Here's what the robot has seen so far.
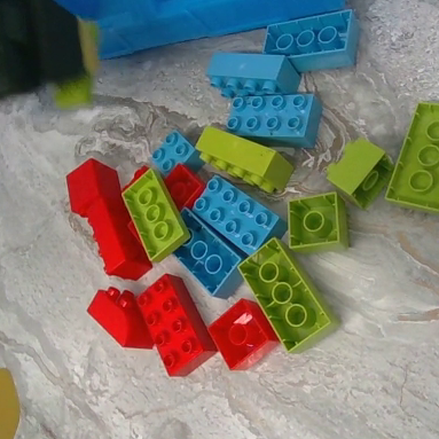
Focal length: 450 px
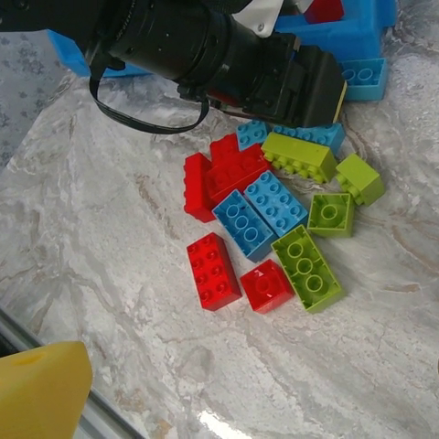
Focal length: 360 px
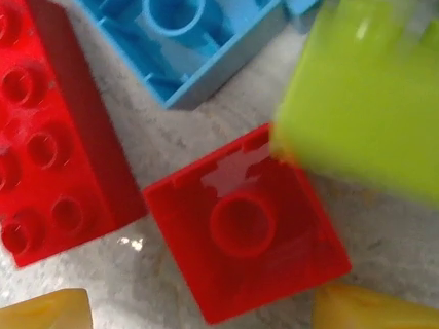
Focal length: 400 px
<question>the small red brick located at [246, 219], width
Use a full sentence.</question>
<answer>Measured across, the small red brick located at [246, 219] comes to 3.1cm.</answer>
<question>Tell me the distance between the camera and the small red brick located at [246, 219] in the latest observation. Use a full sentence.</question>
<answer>Relative to the camera, the small red brick located at [246, 219] in the latest observation sits at a depth of 8.6cm.</answer>
